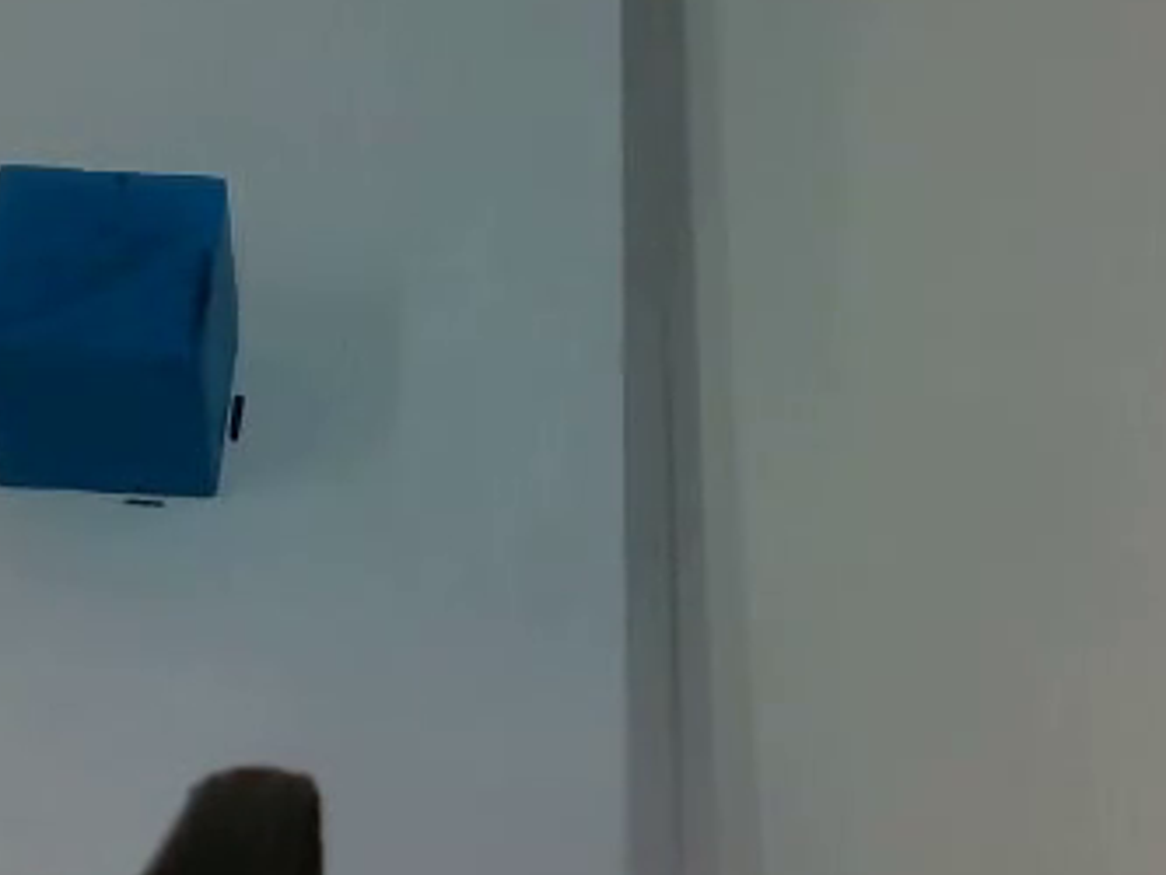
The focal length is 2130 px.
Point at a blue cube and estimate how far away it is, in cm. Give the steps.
Position in the image: (106, 316)
Endpoints: (90, 488), (109, 174)
Size in the image = √((109 - 90)² + (488 - 174)²) = 315 px
True size ≈ 6.7 cm
Depth = focal length · true size / size in the image = 2130 · 6.7 / 315 = 45.3 cm
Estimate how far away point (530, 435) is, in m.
0.473
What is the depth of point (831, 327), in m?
0.497
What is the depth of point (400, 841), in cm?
41.0
